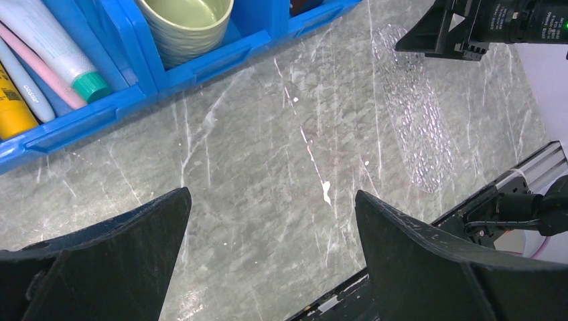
Which way, and how far, should the hand shift sideways to be centered on the blue bin @ (115,17)? left: 12.2 centimeters
How far ahead of your fingertips is the yellow tube, counting only the way the gripper faces? 10.0 centimeters
I need to line up with the yellow tube. How far sideways? left: 22.3 centimeters
Can you tell me the distance from the gripper's fingers to the pink toothbrush? 25.6 centimeters
Estimate the distance between the camera and the blue bin @ (115,17). 21.5 centimeters
